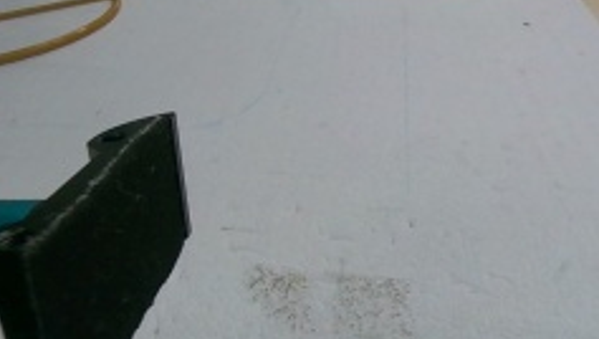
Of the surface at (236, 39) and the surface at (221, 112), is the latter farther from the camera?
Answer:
no
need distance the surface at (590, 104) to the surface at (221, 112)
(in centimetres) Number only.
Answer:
18.2
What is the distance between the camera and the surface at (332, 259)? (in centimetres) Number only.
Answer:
18.9
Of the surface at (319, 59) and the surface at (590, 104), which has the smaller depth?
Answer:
surface at (590, 104)
